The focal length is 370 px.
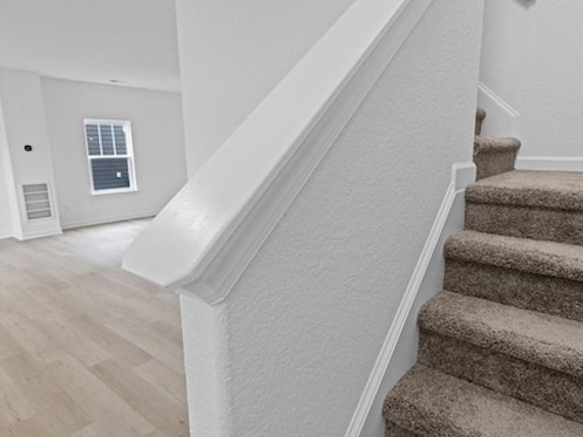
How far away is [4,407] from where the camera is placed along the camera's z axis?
1950 mm

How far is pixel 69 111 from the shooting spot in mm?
6132

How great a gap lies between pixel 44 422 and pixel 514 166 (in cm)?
265

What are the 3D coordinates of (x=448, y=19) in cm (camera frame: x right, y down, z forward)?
(47, -59, 107)

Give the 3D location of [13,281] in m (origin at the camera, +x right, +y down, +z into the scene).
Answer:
(-2.68, 0.61, 3.87)

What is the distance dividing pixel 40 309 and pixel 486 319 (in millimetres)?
3329

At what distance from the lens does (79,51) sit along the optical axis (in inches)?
167

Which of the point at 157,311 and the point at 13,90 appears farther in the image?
the point at 13,90

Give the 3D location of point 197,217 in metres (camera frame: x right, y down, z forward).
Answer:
(-0.14, 0.00, 0.56)

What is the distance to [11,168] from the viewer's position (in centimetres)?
539

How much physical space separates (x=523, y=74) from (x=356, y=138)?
175cm

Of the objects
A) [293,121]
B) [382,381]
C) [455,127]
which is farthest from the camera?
[455,127]

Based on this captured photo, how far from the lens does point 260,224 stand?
60 centimetres

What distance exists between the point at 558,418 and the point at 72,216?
6935 mm

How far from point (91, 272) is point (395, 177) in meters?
3.93

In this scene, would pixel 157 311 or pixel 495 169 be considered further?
pixel 157 311

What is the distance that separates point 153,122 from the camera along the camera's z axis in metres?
7.16

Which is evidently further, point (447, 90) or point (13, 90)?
point (13, 90)

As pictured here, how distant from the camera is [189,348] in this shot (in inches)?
26.1

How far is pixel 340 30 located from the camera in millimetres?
812

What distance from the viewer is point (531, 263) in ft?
3.29

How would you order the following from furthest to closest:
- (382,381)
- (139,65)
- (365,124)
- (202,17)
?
(139,65) > (202,17) > (382,381) > (365,124)

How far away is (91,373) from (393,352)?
1.90m
